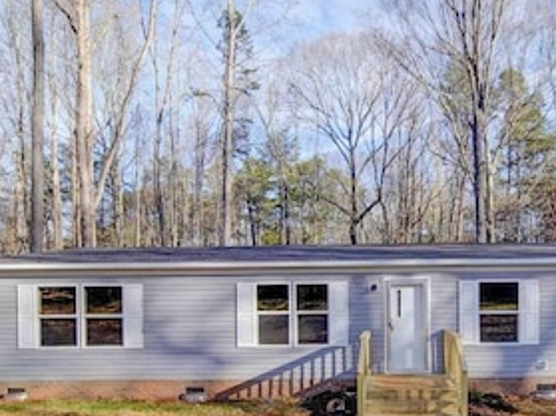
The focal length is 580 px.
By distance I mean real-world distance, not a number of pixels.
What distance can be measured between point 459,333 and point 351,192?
1695 cm

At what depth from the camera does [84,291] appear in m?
10.6

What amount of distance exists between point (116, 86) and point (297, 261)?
657 inches

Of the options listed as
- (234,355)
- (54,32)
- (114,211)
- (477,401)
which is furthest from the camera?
(114,211)

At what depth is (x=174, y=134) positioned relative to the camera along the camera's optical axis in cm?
2773

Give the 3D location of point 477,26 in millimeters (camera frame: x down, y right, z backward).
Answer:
(-5550, 6244, -18071)

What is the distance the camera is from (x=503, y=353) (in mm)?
9143

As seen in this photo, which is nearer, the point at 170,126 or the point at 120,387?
the point at 120,387

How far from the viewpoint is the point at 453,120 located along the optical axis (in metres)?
22.5

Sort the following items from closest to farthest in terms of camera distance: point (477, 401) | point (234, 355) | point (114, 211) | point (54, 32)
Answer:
point (477, 401) → point (234, 355) → point (54, 32) → point (114, 211)

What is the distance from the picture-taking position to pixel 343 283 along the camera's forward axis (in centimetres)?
981

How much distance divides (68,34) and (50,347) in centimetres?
1538

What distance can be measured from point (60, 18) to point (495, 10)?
1449 centimetres

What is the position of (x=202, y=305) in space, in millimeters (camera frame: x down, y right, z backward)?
(1724, -1235, -10248)

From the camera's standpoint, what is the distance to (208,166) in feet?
107

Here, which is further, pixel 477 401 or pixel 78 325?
pixel 78 325

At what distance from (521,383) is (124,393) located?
22.2 ft

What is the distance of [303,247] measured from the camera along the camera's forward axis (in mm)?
11636

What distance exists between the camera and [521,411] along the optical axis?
7.76 metres

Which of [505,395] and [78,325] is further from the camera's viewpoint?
[78,325]

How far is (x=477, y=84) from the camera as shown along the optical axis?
17918 mm

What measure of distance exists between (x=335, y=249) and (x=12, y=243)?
21754mm

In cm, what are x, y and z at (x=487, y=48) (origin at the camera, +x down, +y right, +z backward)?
(-494, 662, -1813)
